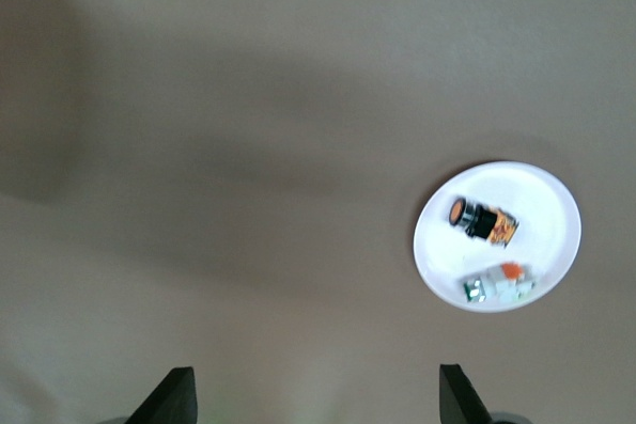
1. Is the white plate seen at (545, 242) less than 9 inches from the gripper's fingertips? Reply YES or NO.
NO.
